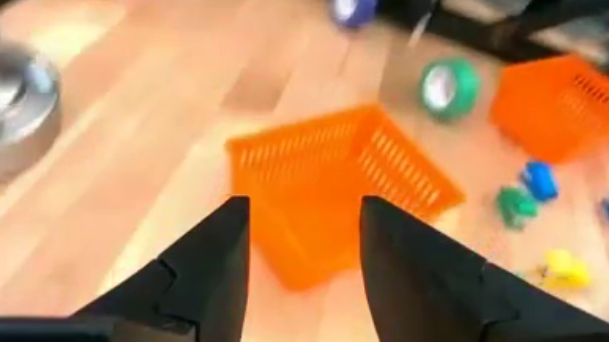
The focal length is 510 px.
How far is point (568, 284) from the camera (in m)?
0.417
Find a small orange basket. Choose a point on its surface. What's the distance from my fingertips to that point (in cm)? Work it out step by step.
Where the fingertips would meet: at (302, 219), depth ≈ 11.0 cm
Small orange basket: at (554, 123), depth ≈ 51.6 cm
Ahead = object depth - fingertip depth = 51.6 - 11.0 = 40.6 cm
Right of the fingertips ≈ 29.4 cm
Down from the fingertips ≈ -2.5 cm
Straight-line distance = sqrt(ahead^2 + right^2 + down^2) = sqrt(40.6^2 + 29.4^2 + (-2.5)^2) = 50.2 cm
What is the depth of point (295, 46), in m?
0.586
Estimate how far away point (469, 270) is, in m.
0.072
